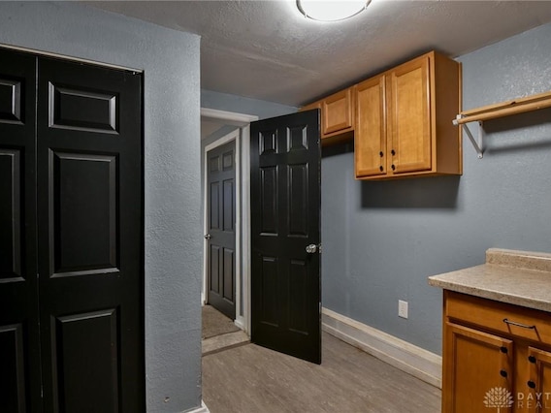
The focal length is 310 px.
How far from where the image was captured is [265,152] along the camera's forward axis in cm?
273

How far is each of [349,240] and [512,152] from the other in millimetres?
1436

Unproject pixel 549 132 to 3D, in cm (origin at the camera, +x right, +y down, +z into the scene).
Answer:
(152, -41, 169)

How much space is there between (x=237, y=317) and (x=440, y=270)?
2022 mm

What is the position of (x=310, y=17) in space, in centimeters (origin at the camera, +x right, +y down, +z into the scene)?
(18, -97, 160)

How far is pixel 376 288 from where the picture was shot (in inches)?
103

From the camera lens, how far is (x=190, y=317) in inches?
71.1

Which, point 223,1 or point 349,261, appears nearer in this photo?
point 223,1

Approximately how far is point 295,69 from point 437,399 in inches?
95.8

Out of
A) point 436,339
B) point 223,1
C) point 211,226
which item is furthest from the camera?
point 211,226

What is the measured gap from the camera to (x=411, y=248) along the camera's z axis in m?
2.37

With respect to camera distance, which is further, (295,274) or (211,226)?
(211,226)

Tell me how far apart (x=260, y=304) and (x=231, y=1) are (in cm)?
229

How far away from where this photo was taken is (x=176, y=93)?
1763mm

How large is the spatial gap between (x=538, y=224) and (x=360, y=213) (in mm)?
1281

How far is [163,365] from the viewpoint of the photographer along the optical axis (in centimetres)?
173

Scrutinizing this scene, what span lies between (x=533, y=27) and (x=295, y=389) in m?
2.63

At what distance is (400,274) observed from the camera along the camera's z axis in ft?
8.03

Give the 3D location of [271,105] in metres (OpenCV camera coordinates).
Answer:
(-0.04, -1.00, 3.07)

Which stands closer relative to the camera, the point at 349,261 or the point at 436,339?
the point at 436,339

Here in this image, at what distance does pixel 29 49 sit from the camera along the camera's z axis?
1.46 m

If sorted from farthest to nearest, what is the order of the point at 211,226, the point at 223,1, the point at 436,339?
the point at 211,226
the point at 436,339
the point at 223,1

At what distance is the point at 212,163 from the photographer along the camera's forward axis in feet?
12.7
